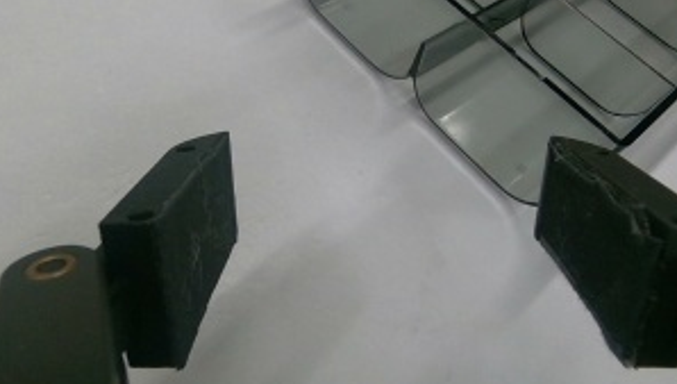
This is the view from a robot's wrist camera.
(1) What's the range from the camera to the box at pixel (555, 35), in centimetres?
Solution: 19.7 centimetres
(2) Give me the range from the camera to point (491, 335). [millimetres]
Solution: 135 millimetres
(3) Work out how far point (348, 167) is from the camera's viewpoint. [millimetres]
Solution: 155 millimetres
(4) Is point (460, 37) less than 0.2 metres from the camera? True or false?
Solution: true
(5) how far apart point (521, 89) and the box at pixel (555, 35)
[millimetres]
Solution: 85 millimetres
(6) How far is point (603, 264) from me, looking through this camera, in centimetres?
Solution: 8.1 centimetres
